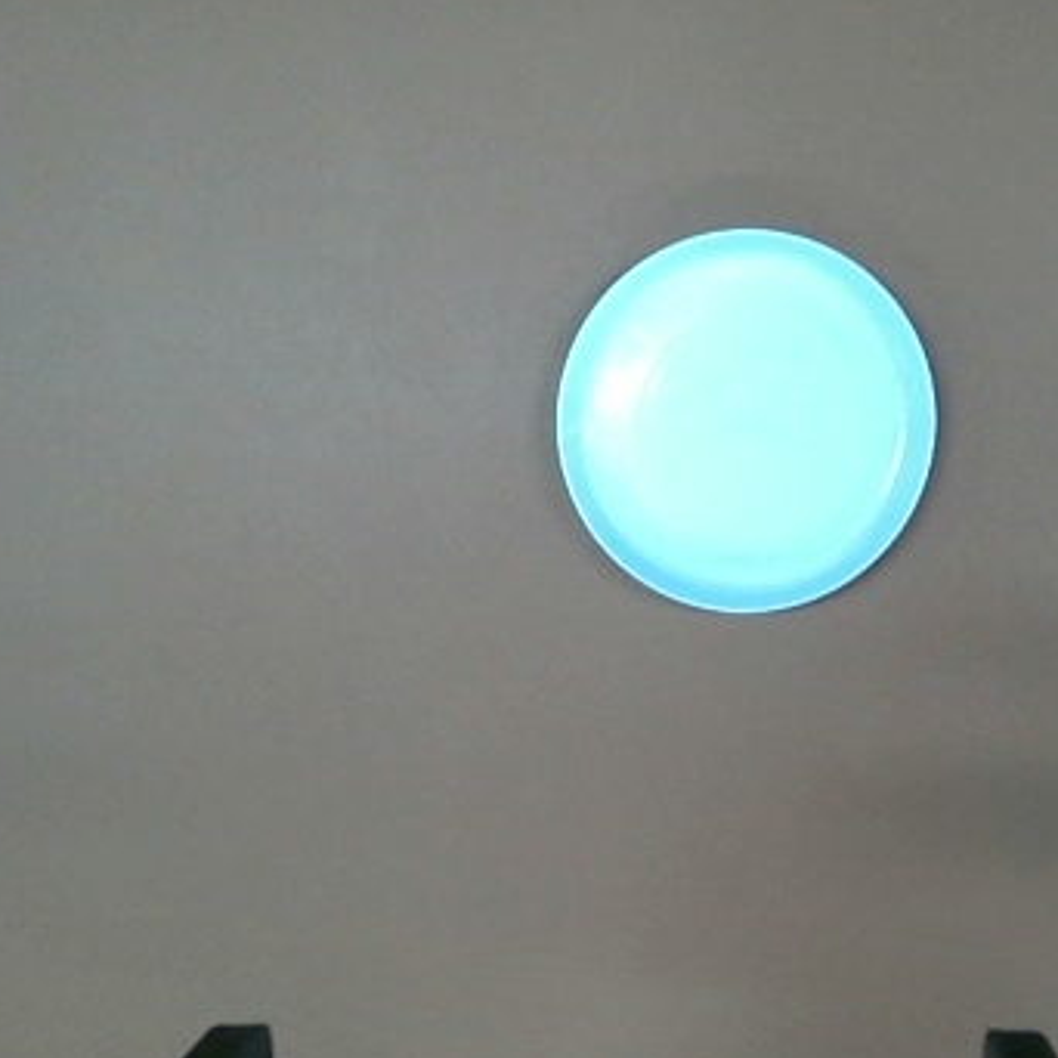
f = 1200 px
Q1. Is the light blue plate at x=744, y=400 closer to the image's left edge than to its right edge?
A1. No.

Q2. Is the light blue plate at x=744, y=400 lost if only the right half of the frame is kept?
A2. No.

